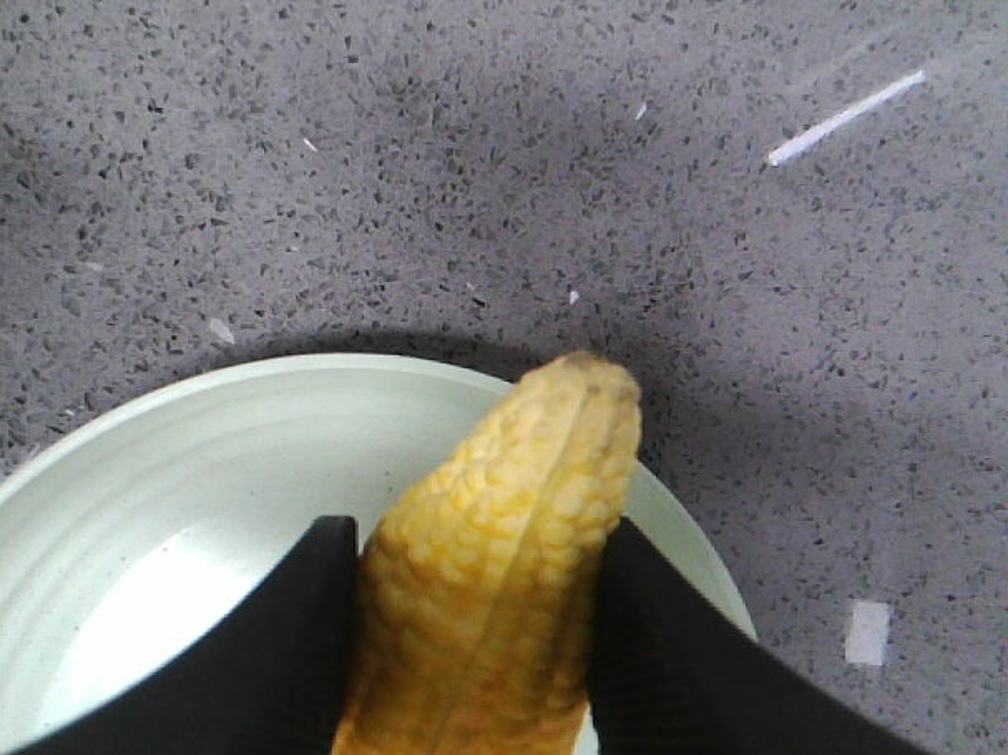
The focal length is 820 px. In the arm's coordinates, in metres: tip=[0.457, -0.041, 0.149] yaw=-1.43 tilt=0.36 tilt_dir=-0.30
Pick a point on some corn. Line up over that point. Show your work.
Corn: pixel (467, 701)
Spot straight below the gripper: (479, 576)
Offset right in the image ≈ -0.004 m
Offset up in the image ≈ -0.011 m
Image right, in the arm's axes = (cos(yaw), sin(yaw)) = (cos(-1.43), sin(-1.43)) = (0.140, -0.990)
Image up, in the arm's axes = (-sin(yaw), cos(yaw)) = (0.990, 0.140)
Move = offset right × image right + offset up × image up = -0.004 × (0.140, -0.990) + (-0.011) × (0.990, 0.140) = (-0.011, 0.002) m
Target = tip + move = (0.457, -0.041) + (-0.011, 0.002) = (0.446, -0.039) m
Distance to move = √((-0.011)² + 0.002²) = 0.011 m
Lined up to begin with (within 0.02 m)? 0.011 < 0.02, so yes
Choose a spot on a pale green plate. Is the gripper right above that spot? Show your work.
Pale green plate: pixel (135, 531)
Spot straight below the gripper: (479, 576)
Offset right in the image ≈ -0.064 m
Offset up in the image ≈ -0.011 m (measured in the arm's xy plane; from this camera angle, the point appears above the landing spot)
Image right, in the arm's axes = (cos(yaw), sin(yaw)) = (cos(-1.43), sin(-1.43)) = (0.140, -0.990)
Image up, in the arm's axes = (-sin(yaw), cos(yaw)) = (0.990, 0.140)
Move = offset right × image right + offset up × image up = -0.064 × (0.140, -0.990) + (-0.011) × (0.990, 0.140) = (-0.020, 0.062) m
Target = tip + move = (0.457, -0.041) + (-0.020, 0.062) = (0.437, 0.021) m
Distance to move = √((-0.020)² + 0.062²) = 0.065 m
Lined up (within 0.02 m)? 0.065 ≥ 0.02, so no
